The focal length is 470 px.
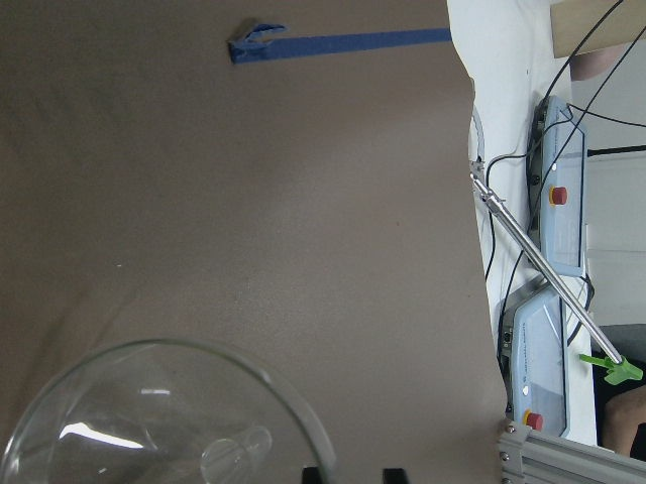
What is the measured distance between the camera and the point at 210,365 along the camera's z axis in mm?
222

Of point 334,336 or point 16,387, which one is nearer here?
point 16,387

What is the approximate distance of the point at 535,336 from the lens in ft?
2.435

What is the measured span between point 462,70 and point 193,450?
343 millimetres

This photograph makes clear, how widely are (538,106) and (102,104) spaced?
78.6 centimetres

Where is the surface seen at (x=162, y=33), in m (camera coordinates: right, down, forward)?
(-0.069, -0.090, 0.199)

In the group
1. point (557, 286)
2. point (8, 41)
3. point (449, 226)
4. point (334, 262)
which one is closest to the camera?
point (8, 41)

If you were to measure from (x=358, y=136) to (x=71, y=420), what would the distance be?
215 millimetres

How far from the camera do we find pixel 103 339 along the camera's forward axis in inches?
7.30

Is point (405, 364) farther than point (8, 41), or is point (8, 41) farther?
point (405, 364)

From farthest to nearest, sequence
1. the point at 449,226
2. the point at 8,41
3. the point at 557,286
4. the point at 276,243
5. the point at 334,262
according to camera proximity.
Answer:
the point at 557,286 → the point at 449,226 → the point at 334,262 → the point at 276,243 → the point at 8,41

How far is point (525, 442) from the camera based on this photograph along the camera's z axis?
44.2 centimetres

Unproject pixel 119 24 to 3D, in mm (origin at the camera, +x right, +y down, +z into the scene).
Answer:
(-81, -88, 186)

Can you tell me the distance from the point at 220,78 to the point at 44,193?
0.095m

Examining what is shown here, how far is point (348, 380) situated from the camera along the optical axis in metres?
0.295

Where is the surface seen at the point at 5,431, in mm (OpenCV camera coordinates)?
(-111, 66, 163)

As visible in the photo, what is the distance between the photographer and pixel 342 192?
0.287 m

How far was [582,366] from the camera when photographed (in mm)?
1048

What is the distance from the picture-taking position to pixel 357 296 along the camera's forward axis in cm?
30.0

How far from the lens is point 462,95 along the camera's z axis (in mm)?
388

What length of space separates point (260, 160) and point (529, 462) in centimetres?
39.1
